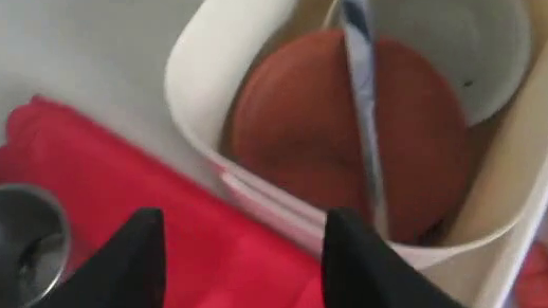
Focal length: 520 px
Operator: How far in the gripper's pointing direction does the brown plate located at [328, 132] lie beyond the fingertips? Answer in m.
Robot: 0.218 m
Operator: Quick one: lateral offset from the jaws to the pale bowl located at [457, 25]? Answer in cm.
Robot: right 15.4 cm
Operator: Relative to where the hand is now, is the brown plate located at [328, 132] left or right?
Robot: right
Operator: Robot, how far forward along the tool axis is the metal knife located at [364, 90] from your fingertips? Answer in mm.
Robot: 212 mm
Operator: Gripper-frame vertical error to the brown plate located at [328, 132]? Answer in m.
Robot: down 0.068 m
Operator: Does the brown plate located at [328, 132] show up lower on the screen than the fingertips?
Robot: no
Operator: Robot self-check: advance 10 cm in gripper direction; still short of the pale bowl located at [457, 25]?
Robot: yes
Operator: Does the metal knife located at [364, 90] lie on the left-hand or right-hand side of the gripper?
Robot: right
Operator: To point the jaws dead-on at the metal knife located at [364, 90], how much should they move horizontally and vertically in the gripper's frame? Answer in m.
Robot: right 0.079 m and down 0.036 m
